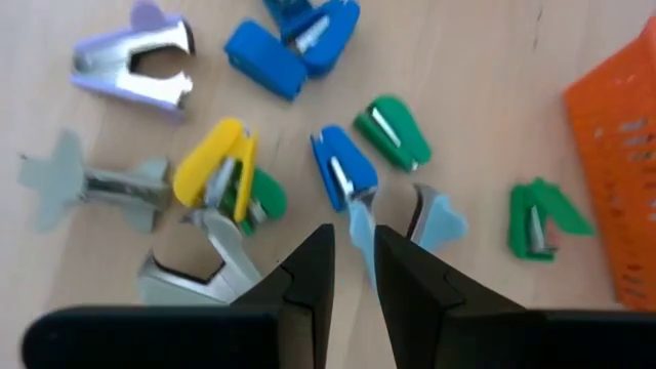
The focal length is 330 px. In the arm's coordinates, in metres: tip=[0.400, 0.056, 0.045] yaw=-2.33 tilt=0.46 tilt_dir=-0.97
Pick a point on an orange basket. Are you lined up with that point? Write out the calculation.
Orange basket: pixel (611, 97)
Going straight down, the gripper lands at: (334, 231)
Offset right in the picture: about 0.128 m
Offset up in the picture: about 0.065 m
Picture right, in the arm's axes = (cos(yaw), sin(yaw)) = (cos(-2.33), sin(-2.33)) = (-0.688, -0.725)
Picture up, in the arm's axes = (-sin(yaw), cos(yaw)) = (0.725, -0.688)
Move = offset right * picture right + offset up * picture up = 0.128 * (-0.688, -0.725) + 0.065 * (0.725, -0.688) = (-0.041, -0.138) m
Target = tip + move = (0.400, 0.056) + (-0.041, -0.138) = (0.359, -0.082) m
Length of the move = sqrt((-0.041)^2 + (-0.138)^2) = 0.144 m
Lined up (within 0.02 m)? 0.144 >= 0.02, so no
